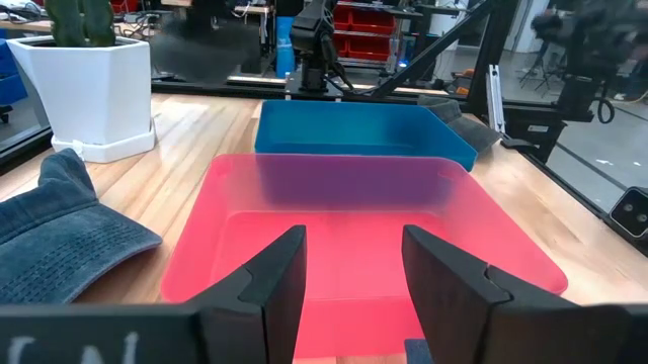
> Of the point at (565, 268) and the point at (588, 31), which sits deeper in the scene?
the point at (588, 31)
> More than 10 centimeters between the camera and the point at (348, 350)? Reply YES or NO.
YES
> depth check: the point at (352, 348) beyond the point at (228, 230)? Reply YES or NO.
NO
> In terms of distance from the camera, does the point at (449, 189) exceed the point at (626, 16)? Reply YES or NO.
NO
> how far between the point at (626, 16) and the point at (449, 189)
I need it in centimetres. No need to be exact.
55 centimeters
